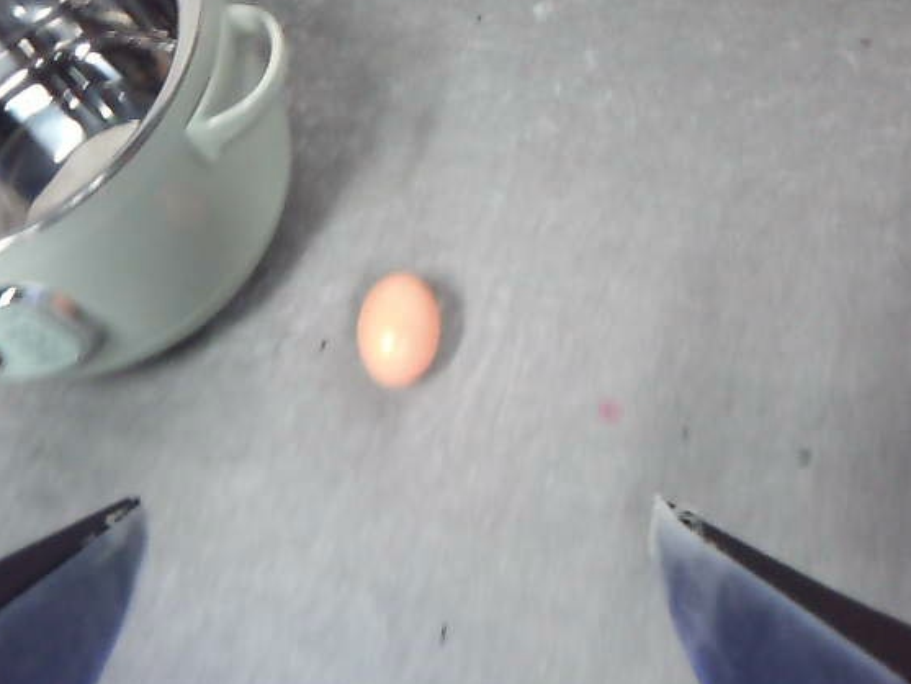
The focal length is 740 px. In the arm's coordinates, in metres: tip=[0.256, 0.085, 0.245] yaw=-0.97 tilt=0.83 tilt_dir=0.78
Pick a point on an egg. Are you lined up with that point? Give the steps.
Egg: pixel (399, 329)
Where the gripper would land if lowered vertically: (501, 641)
Offset right in the picture ≈ -0.041 m
Offset up in the picture ≈ 0.141 m
Picture right, in the arm's axes = (cos(yaw), sin(yaw)) = (cos(-0.97), sin(-0.97)) = (0.565, -0.825)
Picture up, in the arm's axes = (-sin(yaw), cos(yaw)) = (0.825, 0.565)
Move = offset right × picture right + offset up × picture up = -0.041 × (0.565, -0.825) + 0.141 × (0.825, 0.565) = (0.093, 0.113) m
Goal = tip + move = (0.256, 0.085) + (0.093, 0.113) = (0.349, 0.198) m
Length of the move = √(0.093² + 0.113²) = 0.146 m
Lined up (within 0.02 m)? 0.146 ≥ 0.02, so no
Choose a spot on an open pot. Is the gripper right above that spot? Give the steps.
Open pot: pixel (143, 231)
Where the gripper would land if lowered vertically: (501, 641)
Offset right in the picture ≈ -0.147 m
Offset up in the picture ≈ 0.165 m
Picture right, in the arm's axes = (cos(yaw), sin(yaw)) = (cos(-0.97), sin(-0.97)) = (0.565, -0.825)
Picture up, in the arm's axes = (-sin(yaw), cos(yaw)) = (0.825, 0.565)
Move = offset right × picture right + offset up × picture up = -0.147 × (0.565, -0.825) + 0.165 × (0.825, 0.565) = (0.053, 0.214) m
Goal = tip + move = (0.256, 0.085) + (0.053, 0.214) = (0.309, 0.299) m
Length of the move = √(0.053² + 0.214²) = 0.220 m
Lined up (within 0.02 m)? 0.220 ≥ 0.02, so no
